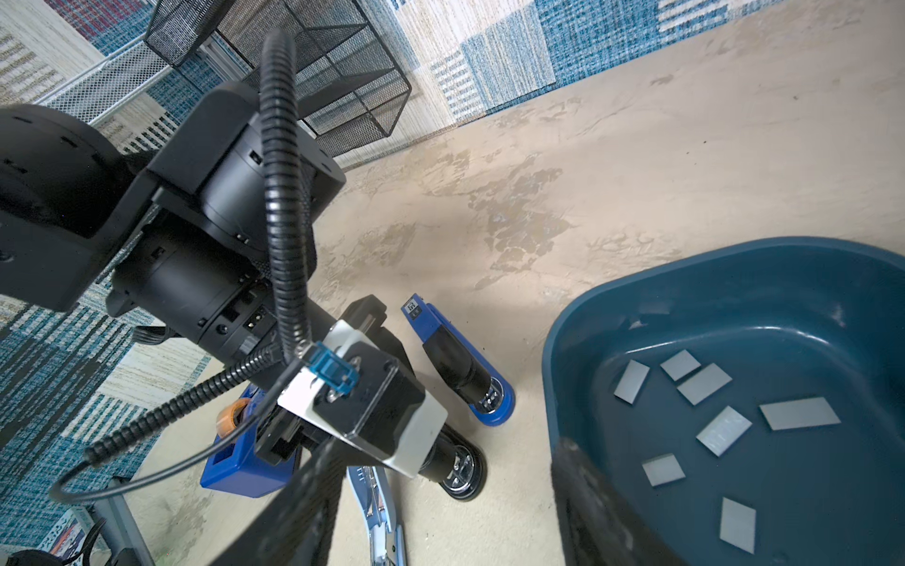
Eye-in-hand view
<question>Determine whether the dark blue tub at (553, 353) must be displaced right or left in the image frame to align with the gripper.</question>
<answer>left</answer>
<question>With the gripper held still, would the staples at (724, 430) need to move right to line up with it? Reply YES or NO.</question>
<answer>NO</answer>
